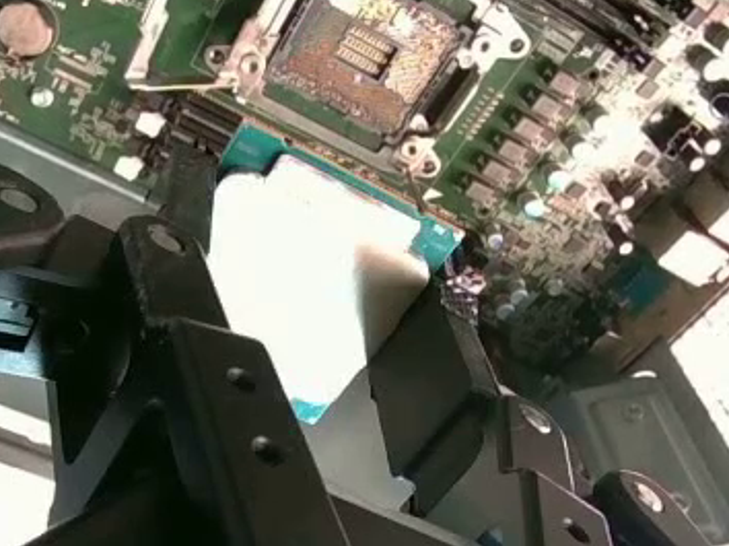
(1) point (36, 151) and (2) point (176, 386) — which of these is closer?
(2) point (176, 386)

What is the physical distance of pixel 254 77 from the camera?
11.82 inches

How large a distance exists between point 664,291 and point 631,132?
0.229ft

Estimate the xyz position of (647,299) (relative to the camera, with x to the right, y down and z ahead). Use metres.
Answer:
(0.118, 0.012, 0.362)

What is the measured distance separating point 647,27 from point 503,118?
0.187ft

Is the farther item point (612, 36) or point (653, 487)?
point (612, 36)

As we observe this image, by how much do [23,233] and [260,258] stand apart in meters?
0.06

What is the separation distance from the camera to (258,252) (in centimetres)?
15.0

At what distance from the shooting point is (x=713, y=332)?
1.087 feet

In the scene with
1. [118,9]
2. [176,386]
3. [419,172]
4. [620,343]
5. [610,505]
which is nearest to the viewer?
[176,386]

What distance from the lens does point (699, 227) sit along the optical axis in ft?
1.08

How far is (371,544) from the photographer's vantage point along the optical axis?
8.5 cm

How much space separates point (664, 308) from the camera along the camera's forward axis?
35.5cm

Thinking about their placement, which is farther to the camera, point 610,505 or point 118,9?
point 118,9

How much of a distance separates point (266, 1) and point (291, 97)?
3.9cm

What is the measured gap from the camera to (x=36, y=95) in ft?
0.97

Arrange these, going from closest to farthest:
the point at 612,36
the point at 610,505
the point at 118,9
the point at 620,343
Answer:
the point at 610,505
the point at 118,9
the point at 612,36
the point at 620,343

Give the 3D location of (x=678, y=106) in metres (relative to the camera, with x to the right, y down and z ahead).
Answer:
(0.117, -0.063, 0.327)

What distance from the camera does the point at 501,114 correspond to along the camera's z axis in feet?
1.06

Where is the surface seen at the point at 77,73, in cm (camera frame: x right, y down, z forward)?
(-10.8, -7.5, 29.7)

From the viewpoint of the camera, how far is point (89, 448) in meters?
0.10

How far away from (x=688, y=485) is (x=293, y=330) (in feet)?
0.65
